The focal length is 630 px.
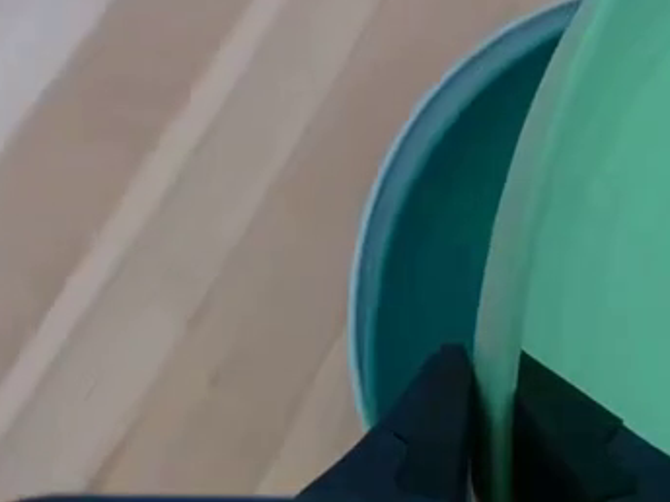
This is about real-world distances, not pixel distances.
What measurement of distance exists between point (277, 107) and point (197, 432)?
12.1 centimetres

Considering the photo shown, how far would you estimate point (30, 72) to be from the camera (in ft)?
0.825

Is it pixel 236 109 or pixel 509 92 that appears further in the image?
pixel 236 109

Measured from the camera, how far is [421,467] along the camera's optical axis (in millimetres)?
63

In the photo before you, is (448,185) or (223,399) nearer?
(448,185)

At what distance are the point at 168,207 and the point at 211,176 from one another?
0.74 inches

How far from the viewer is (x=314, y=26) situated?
0.820 feet

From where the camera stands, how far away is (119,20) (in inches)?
10.01

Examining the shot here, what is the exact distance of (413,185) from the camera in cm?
17.9

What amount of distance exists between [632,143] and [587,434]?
6.5cm

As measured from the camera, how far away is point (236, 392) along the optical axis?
222 millimetres

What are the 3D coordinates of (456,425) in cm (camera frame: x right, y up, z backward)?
(1.4, -2.1, -7.3)

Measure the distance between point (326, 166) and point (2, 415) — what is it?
0.457ft

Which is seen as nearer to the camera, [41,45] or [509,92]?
[509,92]

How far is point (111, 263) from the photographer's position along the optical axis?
23.4 centimetres

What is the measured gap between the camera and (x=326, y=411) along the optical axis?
0.719 feet

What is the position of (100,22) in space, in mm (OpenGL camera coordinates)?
(-89, 88, -255)
